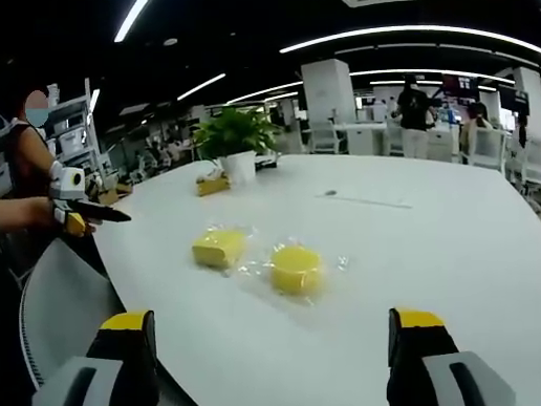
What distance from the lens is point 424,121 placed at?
2139 millimetres

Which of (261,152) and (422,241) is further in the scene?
(261,152)

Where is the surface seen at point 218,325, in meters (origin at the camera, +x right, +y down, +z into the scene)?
(-0.072, 0.168, 0.265)

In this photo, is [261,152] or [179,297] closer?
[179,297]

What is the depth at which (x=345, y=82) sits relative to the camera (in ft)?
16.40

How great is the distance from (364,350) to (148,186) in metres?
1.59

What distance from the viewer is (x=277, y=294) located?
30.9cm

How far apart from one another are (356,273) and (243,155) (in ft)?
2.29

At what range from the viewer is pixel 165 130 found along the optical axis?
5.41 m

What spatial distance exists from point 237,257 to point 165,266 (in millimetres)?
169

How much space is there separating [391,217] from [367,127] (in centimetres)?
293.1

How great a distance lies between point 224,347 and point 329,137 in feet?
11.84

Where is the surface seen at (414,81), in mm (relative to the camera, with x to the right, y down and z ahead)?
(1821, -1583, 2068)

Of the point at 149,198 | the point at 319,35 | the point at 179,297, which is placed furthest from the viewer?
the point at 319,35

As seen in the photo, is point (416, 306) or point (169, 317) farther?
point (169, 317)

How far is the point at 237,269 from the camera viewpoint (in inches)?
15.19

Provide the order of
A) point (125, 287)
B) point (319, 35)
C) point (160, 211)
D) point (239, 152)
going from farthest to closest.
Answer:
point (319, 35) → point (239, 152) → point (160, 211) → point (125, 287)

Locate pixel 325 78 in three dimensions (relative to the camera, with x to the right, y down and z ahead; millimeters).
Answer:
(1399, -3223, 4933)

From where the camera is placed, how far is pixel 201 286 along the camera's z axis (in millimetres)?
350

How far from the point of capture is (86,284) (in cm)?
29.4

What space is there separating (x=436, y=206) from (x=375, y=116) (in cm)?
543.2

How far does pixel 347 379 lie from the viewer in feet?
0.53

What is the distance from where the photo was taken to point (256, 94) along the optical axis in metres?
5.55
